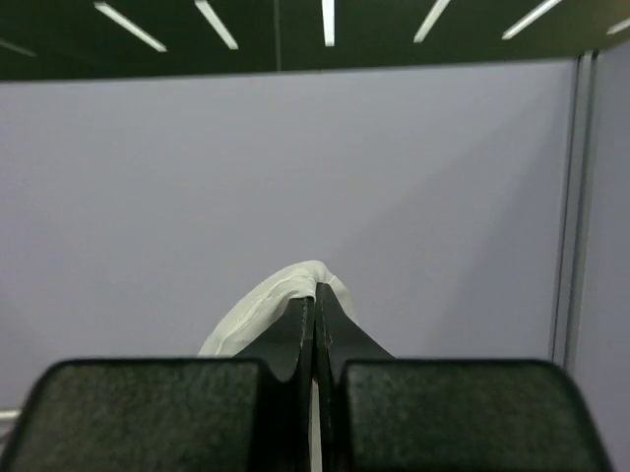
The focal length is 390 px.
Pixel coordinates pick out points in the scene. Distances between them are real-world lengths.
| point x=422, y=92–point x=360, y=195 distance | 185 mm |
| estimated depth of point x=422, y=92 | 599 mm |
| closer to camera (point x=281, y=343 vs point x=384, y=379) | Point x=384, y=379 |
| point x=360, y=195 depth (from camera) | 630 mm |
